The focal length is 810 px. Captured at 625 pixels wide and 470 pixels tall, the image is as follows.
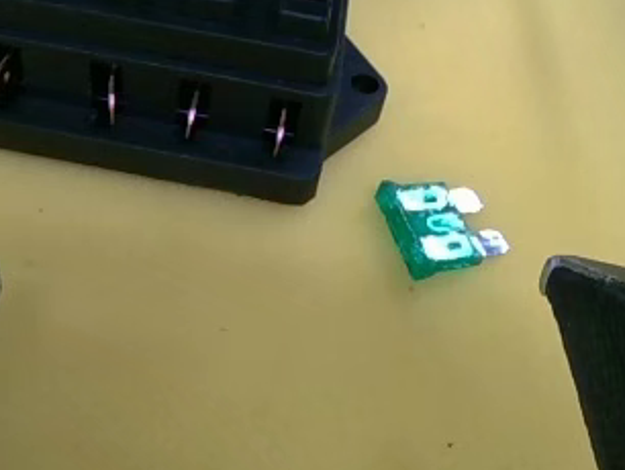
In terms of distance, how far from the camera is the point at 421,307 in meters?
0.133

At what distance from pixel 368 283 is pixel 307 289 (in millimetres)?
10

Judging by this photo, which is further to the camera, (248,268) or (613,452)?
(248,268)

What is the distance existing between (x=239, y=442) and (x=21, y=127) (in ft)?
0.216

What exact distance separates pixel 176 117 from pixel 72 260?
0.031 meters

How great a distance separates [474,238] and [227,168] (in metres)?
0.043

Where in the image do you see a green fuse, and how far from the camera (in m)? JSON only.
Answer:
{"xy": [436, 229], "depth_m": 0.139}

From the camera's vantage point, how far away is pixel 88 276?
0.125 m

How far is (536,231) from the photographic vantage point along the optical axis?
5.75 inches

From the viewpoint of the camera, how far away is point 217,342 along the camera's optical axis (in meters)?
0.122

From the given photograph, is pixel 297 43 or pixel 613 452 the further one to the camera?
pixel 297 43

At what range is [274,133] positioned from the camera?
13.8 centimetres

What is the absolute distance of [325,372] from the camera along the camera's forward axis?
122 mm

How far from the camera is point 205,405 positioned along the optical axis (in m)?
0.115

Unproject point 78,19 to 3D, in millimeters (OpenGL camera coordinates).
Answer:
(-38, 35, -126)

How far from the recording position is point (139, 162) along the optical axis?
0.138 metres

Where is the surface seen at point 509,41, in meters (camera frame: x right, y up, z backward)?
(0.041, 0.041, -0.176)

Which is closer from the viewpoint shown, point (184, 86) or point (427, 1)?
point (184, 86)
